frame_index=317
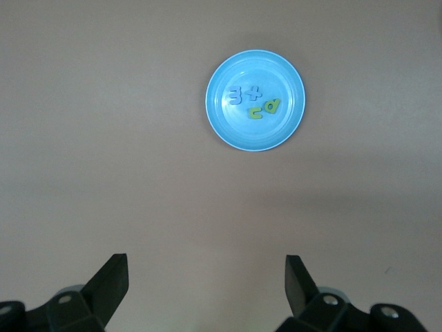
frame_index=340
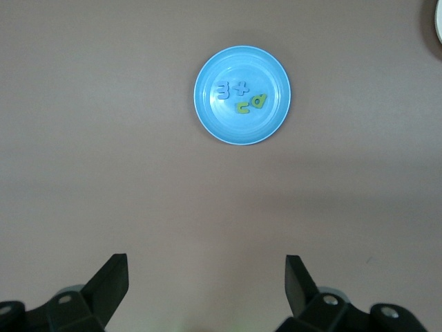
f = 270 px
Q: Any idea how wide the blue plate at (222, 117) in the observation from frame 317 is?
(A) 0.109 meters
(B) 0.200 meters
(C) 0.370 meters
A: (B) 0.200 meters
